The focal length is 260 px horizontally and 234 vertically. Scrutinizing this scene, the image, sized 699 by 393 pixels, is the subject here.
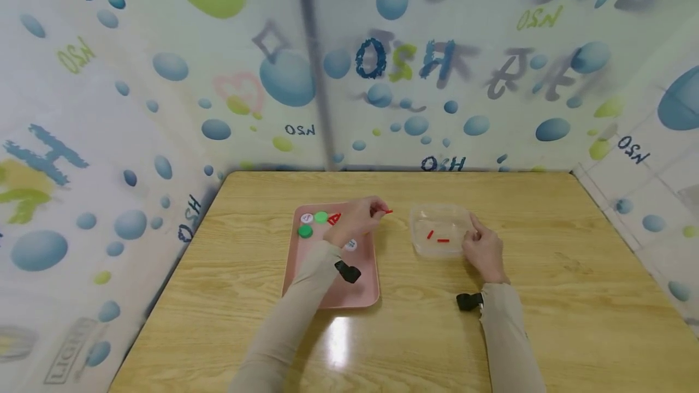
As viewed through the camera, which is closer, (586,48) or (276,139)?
(586,48)

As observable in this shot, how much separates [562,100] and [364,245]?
57.1 cm

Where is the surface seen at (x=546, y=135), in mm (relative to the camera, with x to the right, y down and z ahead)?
(477, -167, 644)

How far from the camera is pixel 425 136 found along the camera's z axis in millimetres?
676

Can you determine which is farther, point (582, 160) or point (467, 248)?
point (582, 160)

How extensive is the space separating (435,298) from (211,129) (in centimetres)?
68.2

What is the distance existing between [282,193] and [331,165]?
16.9cm

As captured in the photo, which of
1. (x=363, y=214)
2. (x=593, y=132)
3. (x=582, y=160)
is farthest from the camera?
(x=582, y=160)

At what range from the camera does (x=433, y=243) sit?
0.591 m

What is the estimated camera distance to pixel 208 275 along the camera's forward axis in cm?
56.3

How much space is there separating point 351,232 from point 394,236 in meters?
0.168

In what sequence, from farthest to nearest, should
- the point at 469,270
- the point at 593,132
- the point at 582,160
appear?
the point at 582,160, the point at 593,132, the point at 469,270

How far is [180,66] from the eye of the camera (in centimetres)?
51.9

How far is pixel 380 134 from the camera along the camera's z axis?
0.687m

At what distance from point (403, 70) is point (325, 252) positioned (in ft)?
1.457

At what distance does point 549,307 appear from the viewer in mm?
486

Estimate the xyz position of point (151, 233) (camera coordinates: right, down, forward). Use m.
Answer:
(-0.402, 0.082, 0.511)

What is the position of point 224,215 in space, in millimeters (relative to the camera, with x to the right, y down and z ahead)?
(-340, 56, 673)

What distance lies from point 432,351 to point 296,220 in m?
0.402

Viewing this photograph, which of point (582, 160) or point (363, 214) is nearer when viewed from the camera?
point (363, 214)

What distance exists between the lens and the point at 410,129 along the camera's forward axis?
0.667 m

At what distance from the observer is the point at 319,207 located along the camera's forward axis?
0.650 meters

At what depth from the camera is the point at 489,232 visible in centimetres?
50.7
